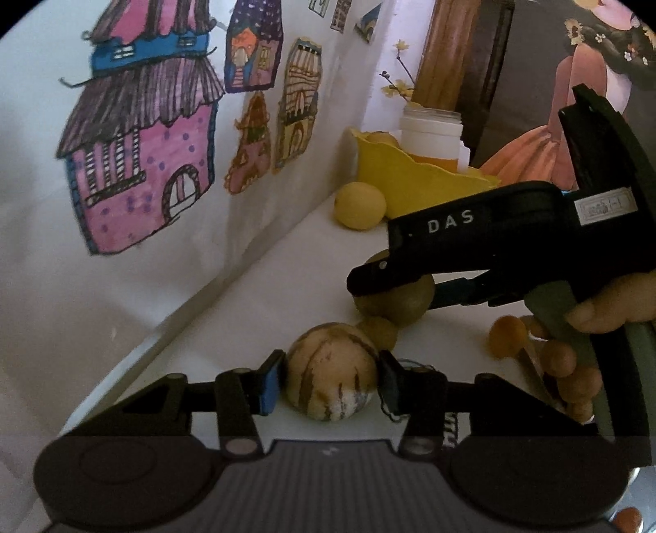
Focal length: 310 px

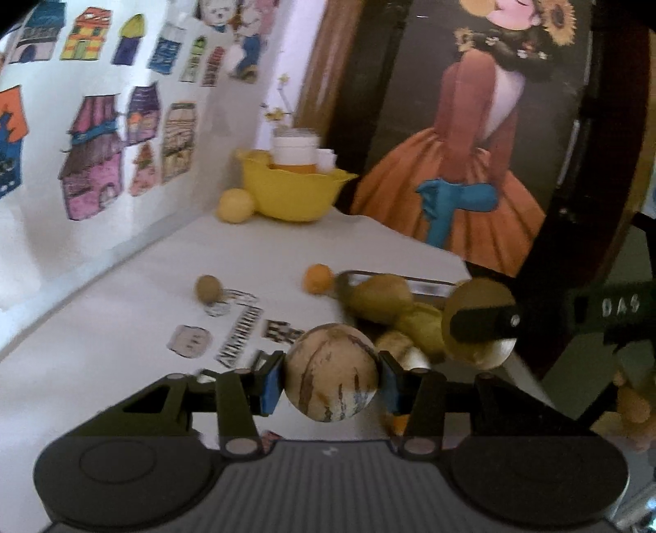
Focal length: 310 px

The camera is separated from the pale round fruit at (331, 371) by 0.127 m.
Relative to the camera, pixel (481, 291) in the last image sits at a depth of 0.177 m.
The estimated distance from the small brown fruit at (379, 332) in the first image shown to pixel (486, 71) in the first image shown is 0.708 m.
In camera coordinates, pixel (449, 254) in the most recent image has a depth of 0.621 m.
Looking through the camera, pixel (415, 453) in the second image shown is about 0.056 m away.
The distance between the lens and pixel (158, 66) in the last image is 0.216 m.
